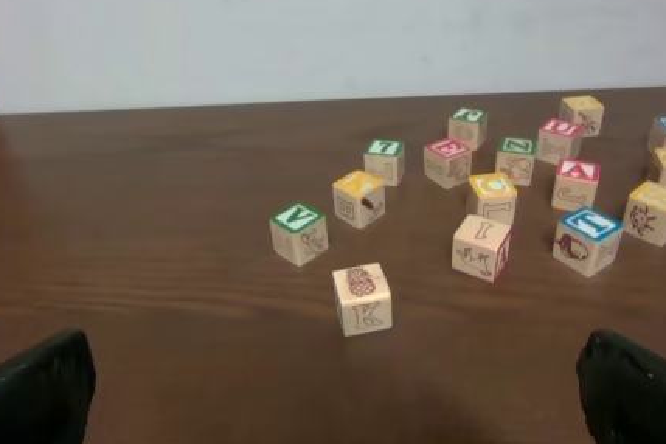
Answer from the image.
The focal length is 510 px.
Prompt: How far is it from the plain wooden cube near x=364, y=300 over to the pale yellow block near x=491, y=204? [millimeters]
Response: 135

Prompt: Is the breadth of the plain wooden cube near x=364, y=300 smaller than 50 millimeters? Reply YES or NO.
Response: YES

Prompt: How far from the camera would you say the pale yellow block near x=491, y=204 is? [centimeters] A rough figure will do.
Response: 37

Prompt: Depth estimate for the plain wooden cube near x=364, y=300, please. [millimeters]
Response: 291

